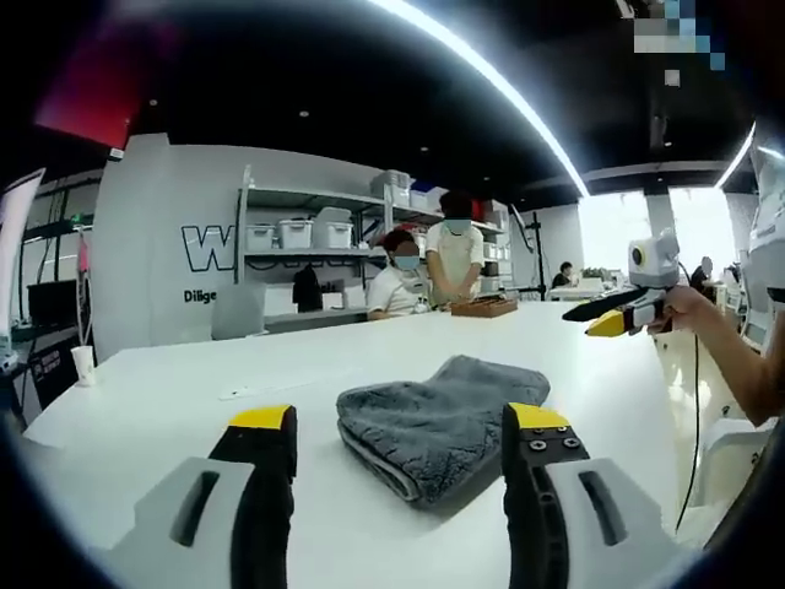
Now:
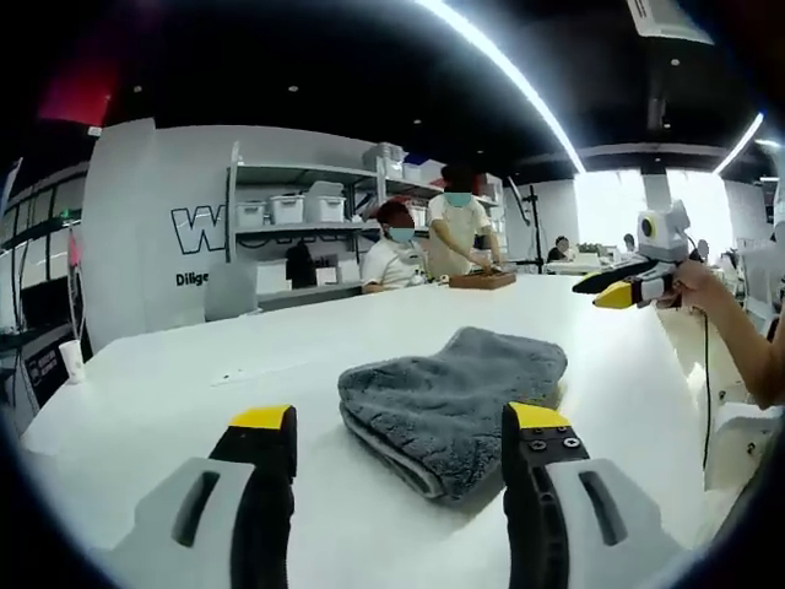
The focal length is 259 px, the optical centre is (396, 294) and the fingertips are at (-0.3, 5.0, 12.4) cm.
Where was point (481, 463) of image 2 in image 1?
[451, 471]
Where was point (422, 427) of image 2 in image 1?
[405, 440]
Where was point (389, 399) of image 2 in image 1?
[380, 417]
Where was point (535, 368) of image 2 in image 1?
[514, 394]
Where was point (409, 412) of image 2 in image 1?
[395, 428]
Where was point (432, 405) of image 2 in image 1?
[417, 423]
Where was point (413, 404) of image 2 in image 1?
[401, 422]
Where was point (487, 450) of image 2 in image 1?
[458, 462]
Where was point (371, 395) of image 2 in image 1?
[365, 413]
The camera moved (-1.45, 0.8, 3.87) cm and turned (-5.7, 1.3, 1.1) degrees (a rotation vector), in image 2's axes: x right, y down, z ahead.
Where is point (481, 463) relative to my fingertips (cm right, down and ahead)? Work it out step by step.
Match in image 1: (451, 471)
Lens distortion: too large to triangulate
Estimated depth ~ 14.0 cm
Right of the camera ~ 5.7 cm
Down from the camera ~ 11.3 cm
Offset = (right, down, depth) - fingertips = (5.7, 11.3, 14.0) - (-0.3, 5.0, 12.4) = (6.0, 6.3, 1.6) cm
Would closing now pinch that exact spot? no
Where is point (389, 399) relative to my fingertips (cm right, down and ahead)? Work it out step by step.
Match in image 1: (380, 417)
Lens distortion: too large to triangulate
Estimated depth ~ 22.5 cm
Right of the camera ~ -0.7 cm
Down from the camera ~ 9.6 cm
Offset = (right, down, depth) - fingertips = (-0.7, 9.6, 22.5) - (-0.3, 5.0, 12.4) = (-0.4, 4.6, 10.1) cm
Would closing now pinch that exact spot? no
